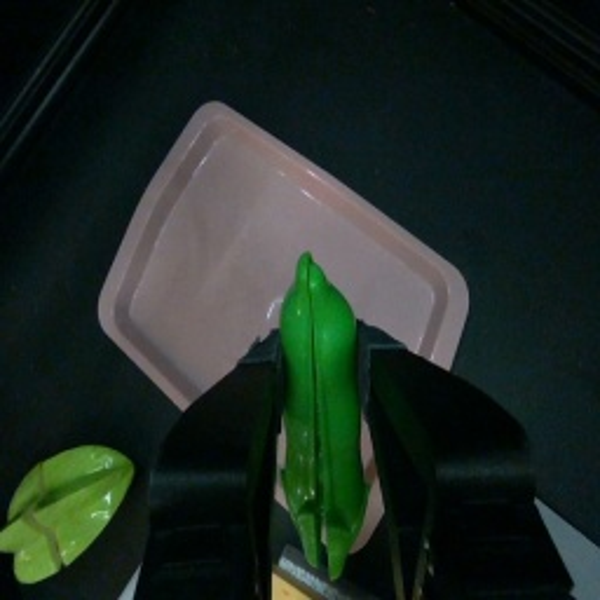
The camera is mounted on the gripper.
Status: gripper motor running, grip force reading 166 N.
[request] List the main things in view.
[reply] tray, two green objects, black gripper jaws, dark surface
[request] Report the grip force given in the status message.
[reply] 166 N
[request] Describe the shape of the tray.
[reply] rectangular with rounded corners
[request] Find the depth of the surface at (542, 240). (Unit: centimetres) Format: JSON
[reply] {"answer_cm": 25}
[request] Distance from camera: which is greater, the surface at (439, 94) or the surface at (83, 528)? Format: JSON
[reply] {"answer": "surface at (439, 94)"}
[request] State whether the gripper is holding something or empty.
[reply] holding something
